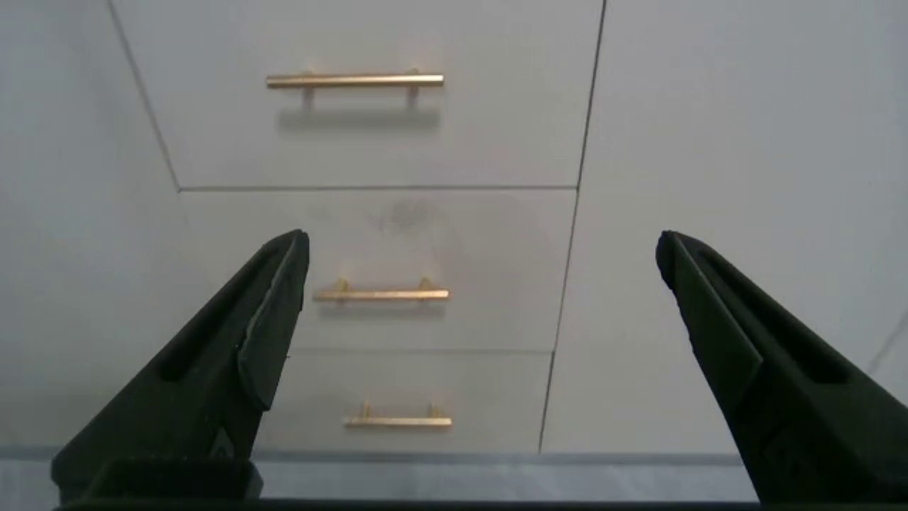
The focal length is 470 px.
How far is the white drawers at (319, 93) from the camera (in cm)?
42.1
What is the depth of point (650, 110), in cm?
41.9
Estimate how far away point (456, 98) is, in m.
0.412
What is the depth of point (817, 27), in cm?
37.8
